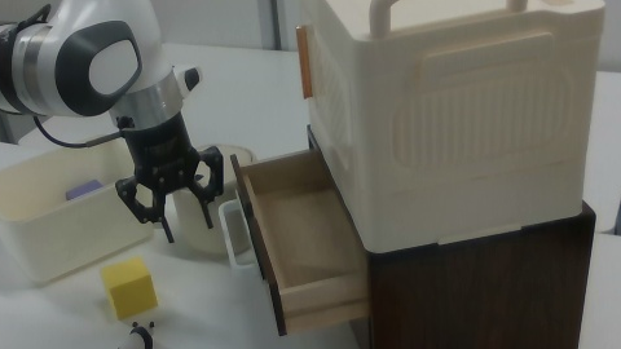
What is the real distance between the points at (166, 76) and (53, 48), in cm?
15.1
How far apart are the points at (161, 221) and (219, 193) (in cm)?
8.3
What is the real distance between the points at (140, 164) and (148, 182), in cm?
3.3
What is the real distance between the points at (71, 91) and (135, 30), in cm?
11.1
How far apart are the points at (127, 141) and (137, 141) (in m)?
0.020
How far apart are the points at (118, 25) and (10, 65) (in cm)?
11.7
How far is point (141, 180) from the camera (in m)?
0.964
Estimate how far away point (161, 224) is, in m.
1.008
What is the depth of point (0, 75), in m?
0.812
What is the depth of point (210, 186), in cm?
101.1
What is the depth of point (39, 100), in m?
0.801
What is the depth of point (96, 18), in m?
0.799
